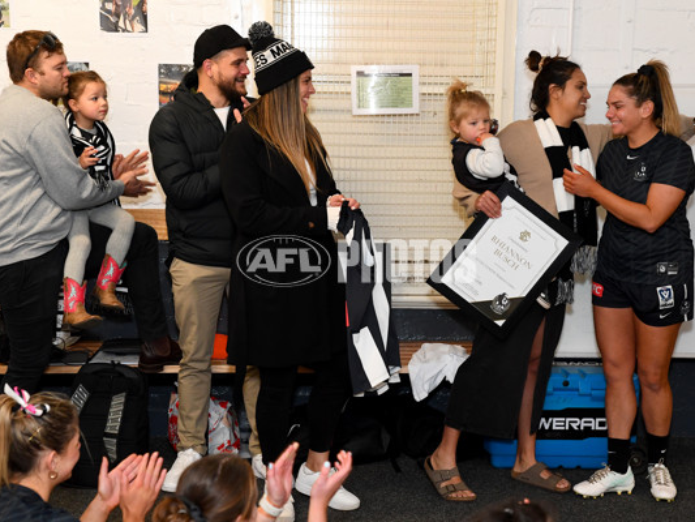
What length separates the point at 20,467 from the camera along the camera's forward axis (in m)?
1.96

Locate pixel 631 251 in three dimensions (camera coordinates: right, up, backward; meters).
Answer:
(1.10, 0.04, -3.04)

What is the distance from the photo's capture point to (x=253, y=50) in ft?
9.21

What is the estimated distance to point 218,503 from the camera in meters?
1.78

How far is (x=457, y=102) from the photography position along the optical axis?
3.00 m

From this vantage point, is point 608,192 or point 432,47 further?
point 432,47

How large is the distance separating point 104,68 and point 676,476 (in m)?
3.05

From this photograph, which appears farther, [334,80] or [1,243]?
[334,80]

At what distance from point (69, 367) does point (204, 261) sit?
32.5 inches

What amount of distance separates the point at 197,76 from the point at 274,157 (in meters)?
0.68

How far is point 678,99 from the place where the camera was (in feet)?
11.6

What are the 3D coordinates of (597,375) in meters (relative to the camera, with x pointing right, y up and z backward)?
(1.09, -0.50, -3.42)

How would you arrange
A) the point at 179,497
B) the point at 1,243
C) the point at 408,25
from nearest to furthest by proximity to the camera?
the point at 179,497 < the point at 1,243 < the point at 408,25

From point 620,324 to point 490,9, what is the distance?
1488 mm

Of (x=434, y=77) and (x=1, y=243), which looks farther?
(x=434, y=77)

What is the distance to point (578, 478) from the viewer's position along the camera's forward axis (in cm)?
332

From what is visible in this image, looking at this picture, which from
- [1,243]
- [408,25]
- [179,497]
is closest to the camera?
[179,497]

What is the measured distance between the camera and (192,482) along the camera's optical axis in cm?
179

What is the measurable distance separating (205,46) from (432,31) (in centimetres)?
107

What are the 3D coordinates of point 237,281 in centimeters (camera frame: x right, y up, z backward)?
(-38, -7, -274)

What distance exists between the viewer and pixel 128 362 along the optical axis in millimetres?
3457

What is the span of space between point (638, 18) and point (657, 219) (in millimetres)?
1119

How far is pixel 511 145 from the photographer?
306cm
